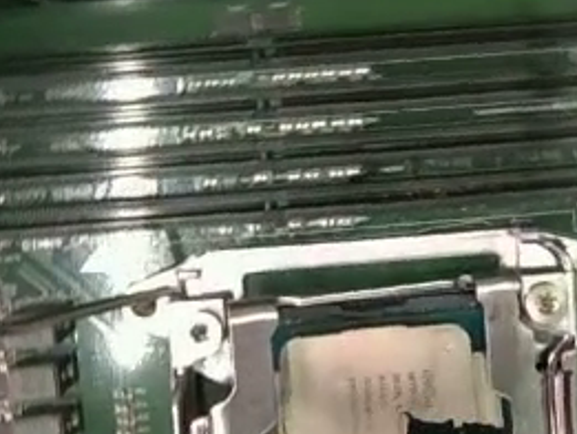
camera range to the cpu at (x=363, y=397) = 0.180 m.
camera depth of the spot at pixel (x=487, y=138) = 0.177 m.
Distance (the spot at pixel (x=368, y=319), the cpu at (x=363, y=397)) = 0.015 m.
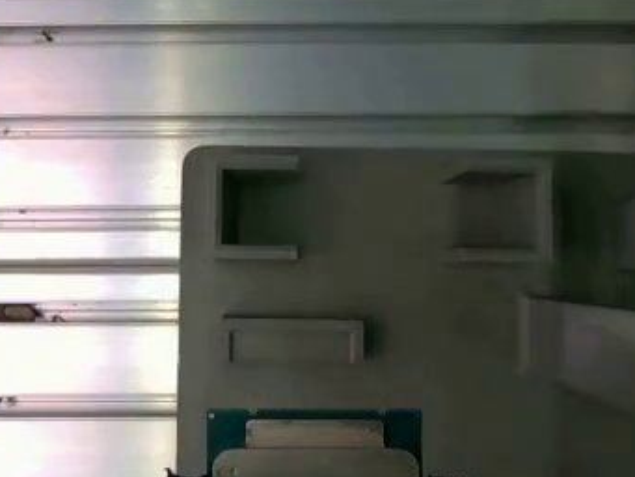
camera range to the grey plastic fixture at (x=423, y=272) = 0.310 m.
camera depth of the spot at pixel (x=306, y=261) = 0.307 m.
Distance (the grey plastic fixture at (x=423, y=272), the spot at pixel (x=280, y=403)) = 0.080 m.
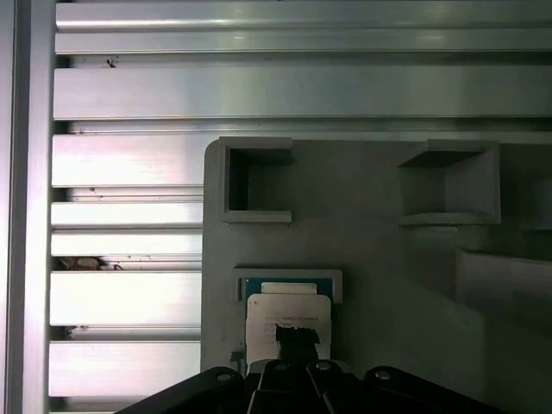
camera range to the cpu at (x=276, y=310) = 0.173 m.
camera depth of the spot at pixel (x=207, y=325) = 0.187 m.
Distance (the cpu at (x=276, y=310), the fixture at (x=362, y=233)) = 0.063 m.
